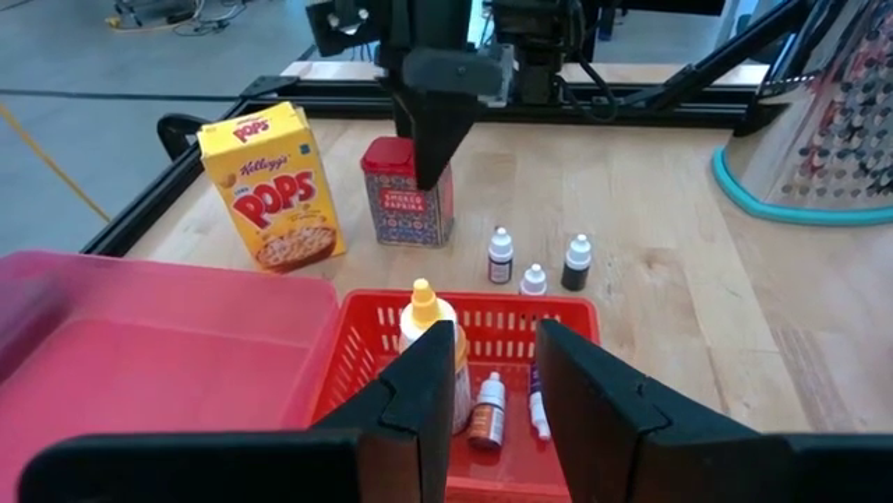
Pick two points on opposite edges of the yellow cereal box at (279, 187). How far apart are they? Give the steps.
Physical size ≈ 7.0 cm
Edges: (227, 204), (324, 174)
Size in the image = √((324 - 227)² + (204 - 174)²) = 102 px
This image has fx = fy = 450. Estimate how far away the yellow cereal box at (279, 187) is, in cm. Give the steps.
Depth = focal length × physical size / size in the image = 450 × 7.0 / 102 = 30.9 cm
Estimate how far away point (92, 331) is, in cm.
34.2
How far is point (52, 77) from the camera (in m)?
2.956
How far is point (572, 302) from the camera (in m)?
0.267
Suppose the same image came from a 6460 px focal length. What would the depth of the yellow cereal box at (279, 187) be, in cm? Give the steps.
Depth = focal length × physical size / size in the image = 6460 × 7.0 / 102 = 443.3 cm
